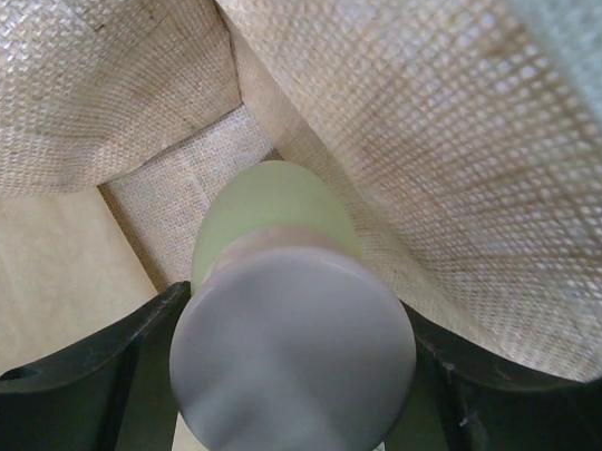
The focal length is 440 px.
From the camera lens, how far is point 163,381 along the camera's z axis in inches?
4.29

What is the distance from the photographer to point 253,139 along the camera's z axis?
255 mm

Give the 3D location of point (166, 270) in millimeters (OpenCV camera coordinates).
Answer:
(-82, 27, 264)

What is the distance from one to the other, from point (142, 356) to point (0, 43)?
71mm

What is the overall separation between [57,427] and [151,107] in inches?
5.12

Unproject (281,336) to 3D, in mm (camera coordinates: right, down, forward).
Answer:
(-4, 22, 87)

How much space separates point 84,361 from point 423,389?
66 mm

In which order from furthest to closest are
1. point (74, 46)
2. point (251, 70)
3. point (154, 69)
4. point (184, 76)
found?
point (251, 70)
point (184, 76)
point (154, 69)
point (74, 46)

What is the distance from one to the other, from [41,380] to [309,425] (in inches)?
2.06

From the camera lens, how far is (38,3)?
8.5cm

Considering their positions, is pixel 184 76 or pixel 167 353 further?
pixel 184 76

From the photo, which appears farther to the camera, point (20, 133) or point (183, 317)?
point (20, 133)

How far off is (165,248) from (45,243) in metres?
0.085

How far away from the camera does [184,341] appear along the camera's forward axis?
0.280 ft

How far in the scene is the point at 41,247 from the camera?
0.181m

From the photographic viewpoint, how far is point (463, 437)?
0.220ft

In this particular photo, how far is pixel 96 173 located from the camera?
0.177 m

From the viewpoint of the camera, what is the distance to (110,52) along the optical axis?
0.114 m

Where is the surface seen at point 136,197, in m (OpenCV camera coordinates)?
(-0.099, -0.017, 0.260)

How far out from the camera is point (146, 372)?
0.098 m

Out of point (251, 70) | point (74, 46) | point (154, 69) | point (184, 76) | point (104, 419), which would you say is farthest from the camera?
point (251, 70)

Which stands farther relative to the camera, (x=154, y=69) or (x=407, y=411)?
(x=154, y=69)

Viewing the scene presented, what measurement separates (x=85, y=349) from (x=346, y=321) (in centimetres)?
5.4
